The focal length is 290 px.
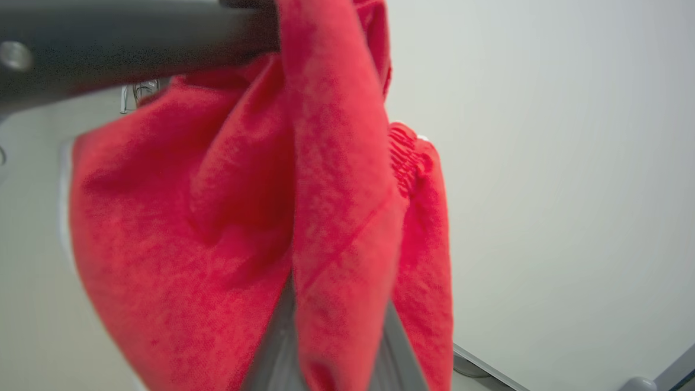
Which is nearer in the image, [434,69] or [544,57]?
[544,57]

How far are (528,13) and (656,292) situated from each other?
48.9 cm

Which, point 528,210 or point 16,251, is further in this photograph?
point 16,251

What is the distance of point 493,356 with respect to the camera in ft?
2.04

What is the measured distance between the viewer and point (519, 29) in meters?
0.46

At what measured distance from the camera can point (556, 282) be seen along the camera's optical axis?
0.53m

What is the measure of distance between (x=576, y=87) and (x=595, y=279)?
32.1 centimetres

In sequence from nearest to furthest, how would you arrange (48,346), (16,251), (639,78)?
1. (639,78)
2. (48,346)
3. (16,251)

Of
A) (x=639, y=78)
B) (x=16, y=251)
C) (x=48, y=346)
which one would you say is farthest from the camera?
(x=16, y=251)

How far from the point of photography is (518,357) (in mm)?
595

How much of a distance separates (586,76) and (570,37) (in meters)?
0.06

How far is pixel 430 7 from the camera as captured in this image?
520 mm

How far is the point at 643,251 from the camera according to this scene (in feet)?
1.48

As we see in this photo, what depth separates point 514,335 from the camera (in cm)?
58.8

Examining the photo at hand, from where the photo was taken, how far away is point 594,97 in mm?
437

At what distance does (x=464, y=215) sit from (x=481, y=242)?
62mm

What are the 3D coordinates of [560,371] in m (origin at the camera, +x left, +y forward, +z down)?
(-0.420, 0.558, 0.348)

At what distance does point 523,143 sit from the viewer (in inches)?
19.71

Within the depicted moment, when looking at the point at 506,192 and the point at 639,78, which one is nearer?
the point at 639,78

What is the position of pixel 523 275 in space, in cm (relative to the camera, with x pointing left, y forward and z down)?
(-33.3, 55.1, 15.2)

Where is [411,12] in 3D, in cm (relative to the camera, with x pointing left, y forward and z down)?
(-11.7, 53.7, -33.6)

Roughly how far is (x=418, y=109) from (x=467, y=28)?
155 mm

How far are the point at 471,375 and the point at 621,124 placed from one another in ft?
2.02
